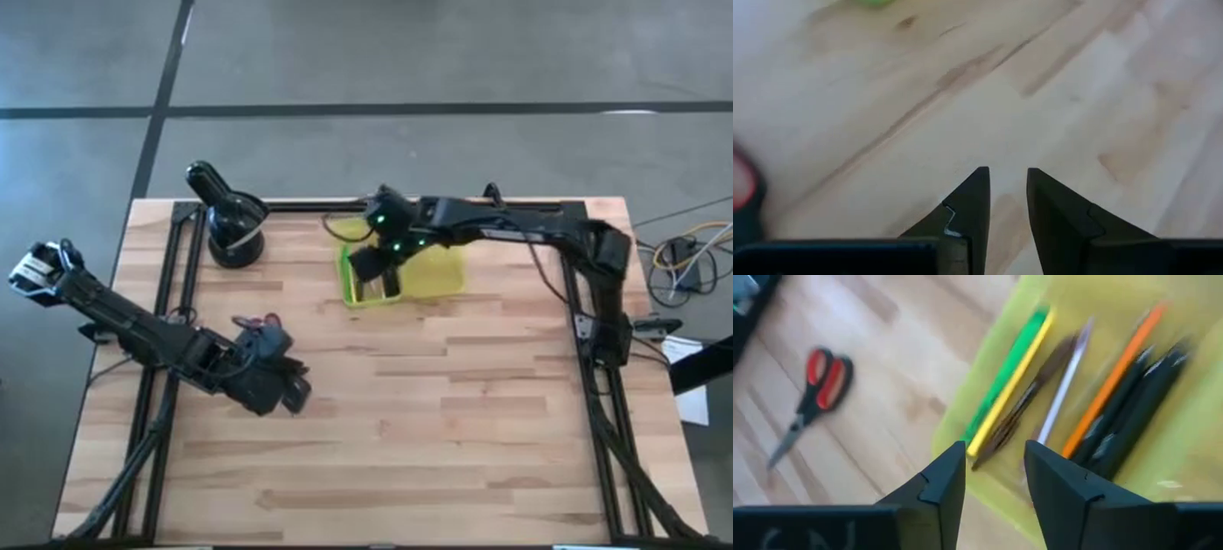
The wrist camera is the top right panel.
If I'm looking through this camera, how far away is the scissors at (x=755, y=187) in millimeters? about 181 mm
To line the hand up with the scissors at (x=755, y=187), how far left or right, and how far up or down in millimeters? left by 157 mm / down by 41 mm
